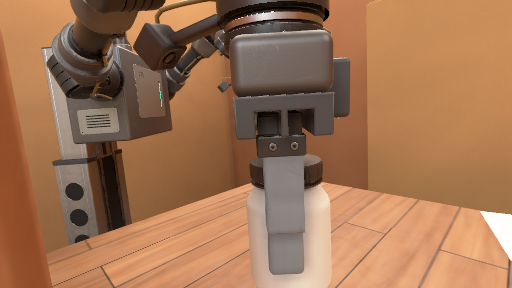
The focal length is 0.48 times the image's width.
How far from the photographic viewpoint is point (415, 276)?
39.1 cm

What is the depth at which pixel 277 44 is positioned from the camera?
110 mm

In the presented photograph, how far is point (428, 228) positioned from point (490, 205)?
0.456 m

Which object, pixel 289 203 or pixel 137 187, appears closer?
pixel 289 203

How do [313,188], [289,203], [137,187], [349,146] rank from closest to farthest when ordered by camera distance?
[289,203] → [313,188] → [349,146] → [137,187]

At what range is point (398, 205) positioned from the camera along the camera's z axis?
65.7 centimetres

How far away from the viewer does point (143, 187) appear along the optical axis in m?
1.713

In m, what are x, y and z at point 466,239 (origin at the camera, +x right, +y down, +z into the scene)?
(0.403, 0.183, 0.481)

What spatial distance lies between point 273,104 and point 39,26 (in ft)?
5.729

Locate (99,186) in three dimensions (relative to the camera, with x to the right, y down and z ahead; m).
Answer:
(-0.543, 0.148, 0.872)

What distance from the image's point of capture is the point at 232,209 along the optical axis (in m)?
0.710

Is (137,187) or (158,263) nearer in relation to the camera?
(158,263)

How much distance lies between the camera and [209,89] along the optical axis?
2037mm

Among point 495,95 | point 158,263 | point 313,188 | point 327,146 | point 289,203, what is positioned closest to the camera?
point 289,203

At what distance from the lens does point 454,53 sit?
801mm

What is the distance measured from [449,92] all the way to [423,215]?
475mm

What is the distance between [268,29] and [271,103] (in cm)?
4.5

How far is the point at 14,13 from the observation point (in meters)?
1.239

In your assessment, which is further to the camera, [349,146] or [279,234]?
[349,146]

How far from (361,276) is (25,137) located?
64.38 inches

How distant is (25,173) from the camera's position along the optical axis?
2.47 inches

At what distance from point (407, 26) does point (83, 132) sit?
1110 mm

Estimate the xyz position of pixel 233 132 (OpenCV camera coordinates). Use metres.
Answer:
(-0.195, -0.100, 2.182)
